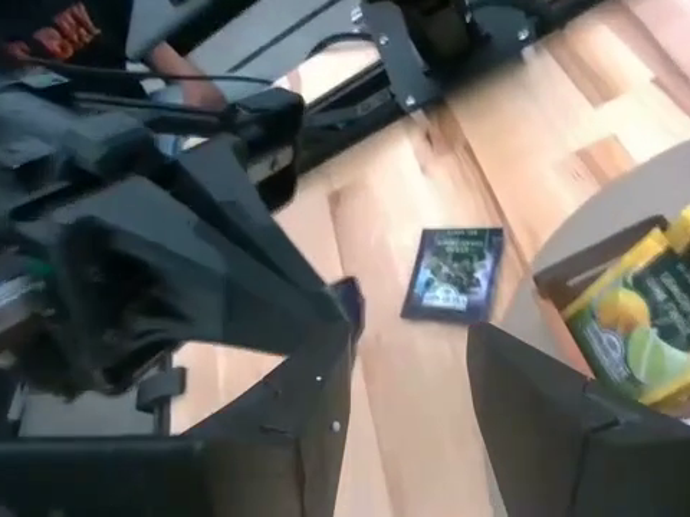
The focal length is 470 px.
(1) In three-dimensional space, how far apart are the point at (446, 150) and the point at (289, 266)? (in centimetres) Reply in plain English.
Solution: It's about 29.9 cm.
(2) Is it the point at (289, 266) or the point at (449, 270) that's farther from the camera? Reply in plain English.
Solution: The point at (449, 270) is further.
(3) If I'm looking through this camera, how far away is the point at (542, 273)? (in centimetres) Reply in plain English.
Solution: 23.7 cm from the camera.
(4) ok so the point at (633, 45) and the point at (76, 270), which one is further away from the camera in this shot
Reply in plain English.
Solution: Probably the point at (633, 45).
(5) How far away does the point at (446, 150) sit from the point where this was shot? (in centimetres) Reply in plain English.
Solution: About 39.8 cm.
